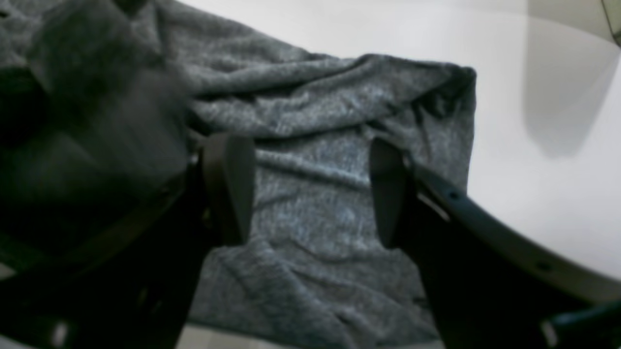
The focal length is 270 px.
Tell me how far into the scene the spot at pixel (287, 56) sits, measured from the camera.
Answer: ~207 mm
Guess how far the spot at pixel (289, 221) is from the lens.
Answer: ~181 mm
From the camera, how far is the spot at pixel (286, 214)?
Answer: ~182 mm
